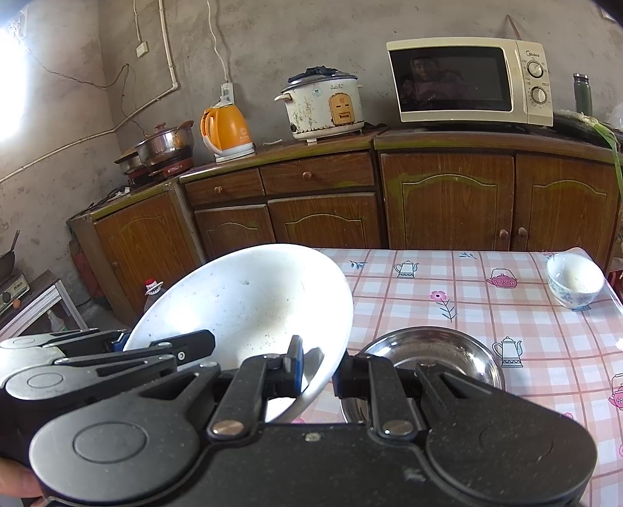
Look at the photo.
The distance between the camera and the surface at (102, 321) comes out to 154 cm.
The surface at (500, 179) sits 62 cm from the camera.
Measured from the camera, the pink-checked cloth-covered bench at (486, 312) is 45 cm away.
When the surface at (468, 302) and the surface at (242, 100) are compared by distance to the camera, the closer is the surface at (468, 302).
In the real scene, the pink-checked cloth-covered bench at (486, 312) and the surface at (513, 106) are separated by 58 cm, point to point.
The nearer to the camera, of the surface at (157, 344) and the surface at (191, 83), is the surface at (157, 344).
